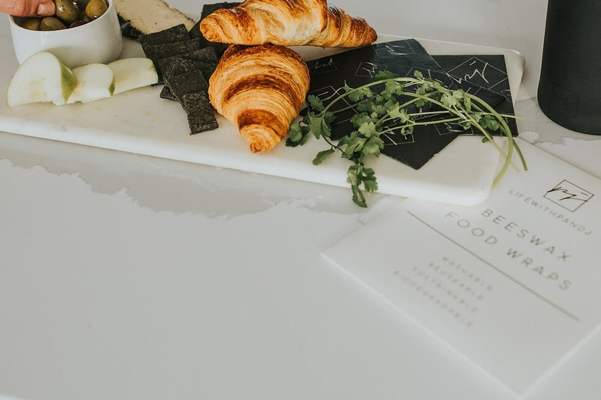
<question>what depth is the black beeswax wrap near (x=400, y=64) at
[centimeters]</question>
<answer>Close to 81.5 cm.</answer>
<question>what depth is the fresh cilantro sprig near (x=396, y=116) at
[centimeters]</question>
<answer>Close to 72.6 cm.</answer>
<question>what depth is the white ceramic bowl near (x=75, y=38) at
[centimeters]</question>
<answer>Close to 78.1 cm.</answer>
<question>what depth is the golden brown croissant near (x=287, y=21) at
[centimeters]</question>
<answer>Close to 75.4 cm.</answer>
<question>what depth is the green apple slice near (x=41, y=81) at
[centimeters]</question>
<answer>Close to 76.5 cm.</answer>
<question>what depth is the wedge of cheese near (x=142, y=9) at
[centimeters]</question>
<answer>Close to 88.0 cm.</answer>
